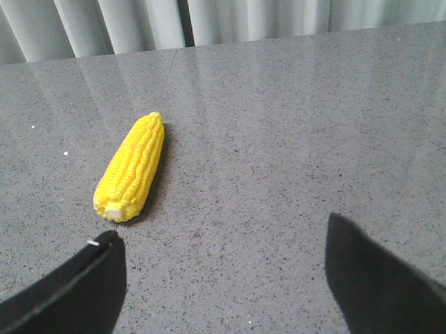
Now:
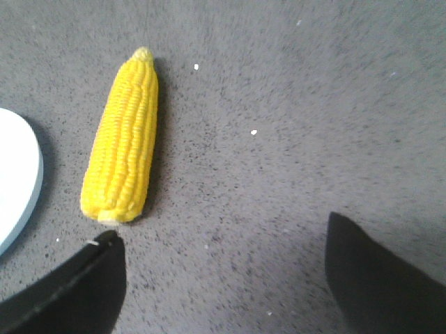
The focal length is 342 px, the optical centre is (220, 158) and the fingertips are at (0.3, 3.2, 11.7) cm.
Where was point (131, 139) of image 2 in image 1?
[140, 157]
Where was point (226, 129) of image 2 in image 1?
[213, 166]
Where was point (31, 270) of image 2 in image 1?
[36, 257]
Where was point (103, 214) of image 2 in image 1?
[110, 205]
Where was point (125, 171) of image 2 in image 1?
[133, 176]
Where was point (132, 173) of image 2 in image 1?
[138, 178]
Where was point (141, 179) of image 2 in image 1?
[143, 185]
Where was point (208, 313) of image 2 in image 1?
[184, 286]
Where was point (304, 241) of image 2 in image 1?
[266, 237]
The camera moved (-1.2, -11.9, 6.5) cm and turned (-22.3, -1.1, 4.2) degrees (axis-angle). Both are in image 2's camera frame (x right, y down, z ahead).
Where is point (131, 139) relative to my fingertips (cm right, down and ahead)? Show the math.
Match in image 1: (140, 157)
Lens distortion: small
With the camera's turn undone = (140, 157) rotated by (22.3, 1.1, -4.2) degrees = (136, 23)
Shift in y = 23 - 139 = -116 px
Pixels from centre = 23 - 158 = -135 px
Depth = (focal length * move down - pixels from centre * move ahead) / shift = (342 * (-11.9) - (-135) * 6.5) / (-116) = (-4069.8 - (-877.5)) / (-116) = -3192.3 / (-116) = 27.5 cm
Right of the camera = (x - centre x) * depth / focal length = (131 - 220) * 27.5 / 342 = -7.2 cm
Down from the camera = (y - centre y) * depth / focal length = (139 - 158) * 27.5 / 342 = -1.5 cm
Offset = (right, down, depth) - fingertips = (-7.2, -1.5, 27.5) - (0.3, 3.2, 11.7) = (-7.5, -4.7, 15.8) cm
Would closing now pinch that exact spot? no
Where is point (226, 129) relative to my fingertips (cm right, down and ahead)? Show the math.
Match in image 1: (213, 166)
Lens distortion: small
With the camera's turn undone = (213, 166) rotated by (22.3, 1.1, -4.2) degrees = (215, 27)
Shift in y = 27 - 129 = -102 px
Pixels from centre = 27 - 158 = -131 px
Depth = (focal length * move down - pixels from centre * move ahead) / shift = (342 * (-11.9) - (-131) * 6.5) / (-102) = (-4069.8 - (-851.5)) / (-102) = -3218.3 / (-102) = 31.6 cm
Right of the camera = (x - centre x) * depth / focal length = (226 - 220) * 31.6 / 342 = 0.6 cm
Down from the camera = (y - centre y) * depth / focal length = (129 - 158) * 31.6 / 342 = -2.7 cm
Offset = (right, down, depth) - fingertips = (0.6, -2.7, 31.6) - (0.3, 3.2, 11.7) = (0.3, -5.9, 19.9) cm
Would closing now pinch that exact spot? no
